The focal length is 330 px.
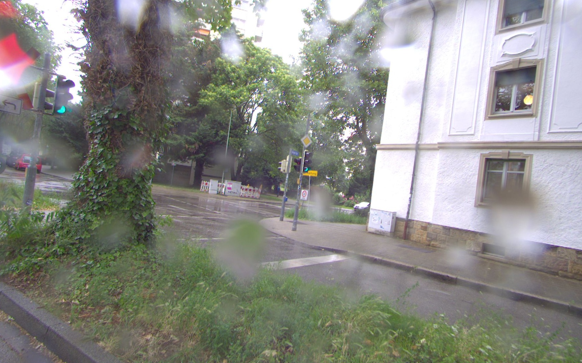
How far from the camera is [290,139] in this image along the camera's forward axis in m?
35.3

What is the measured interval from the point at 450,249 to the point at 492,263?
5.64ft

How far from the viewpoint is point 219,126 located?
116ft

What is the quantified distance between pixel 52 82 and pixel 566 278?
13873mm

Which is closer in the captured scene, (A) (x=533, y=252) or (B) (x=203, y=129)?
(A) (x=533, y=252)

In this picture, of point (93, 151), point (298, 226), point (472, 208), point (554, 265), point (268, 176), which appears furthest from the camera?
point (268, 176)

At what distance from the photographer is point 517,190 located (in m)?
10.9

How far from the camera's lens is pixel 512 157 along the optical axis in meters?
10.6

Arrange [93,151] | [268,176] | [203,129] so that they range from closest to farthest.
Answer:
[203,129]
[93,151]
[268,176]

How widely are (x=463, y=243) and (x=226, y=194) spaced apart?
82.1 feet

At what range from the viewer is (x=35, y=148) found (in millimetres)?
6981

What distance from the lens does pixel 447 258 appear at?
396 inches

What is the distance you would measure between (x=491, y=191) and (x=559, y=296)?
5.24 meters

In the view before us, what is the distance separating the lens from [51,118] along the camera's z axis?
7.04 meters

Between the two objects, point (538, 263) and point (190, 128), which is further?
point (190, 128)

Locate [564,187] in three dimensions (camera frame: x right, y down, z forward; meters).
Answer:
(8.19, 0.18, 9.56)

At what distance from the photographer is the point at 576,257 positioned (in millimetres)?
9077

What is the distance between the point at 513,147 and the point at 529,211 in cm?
206

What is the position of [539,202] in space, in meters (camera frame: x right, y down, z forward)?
(7.75, 0.64, 9.96)

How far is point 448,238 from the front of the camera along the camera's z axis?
11.8 metres

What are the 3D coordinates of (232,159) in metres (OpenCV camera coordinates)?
(-6.95, -2.47, 39.19)

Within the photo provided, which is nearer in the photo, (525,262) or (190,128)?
(525,262)

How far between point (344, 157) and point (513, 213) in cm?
1150
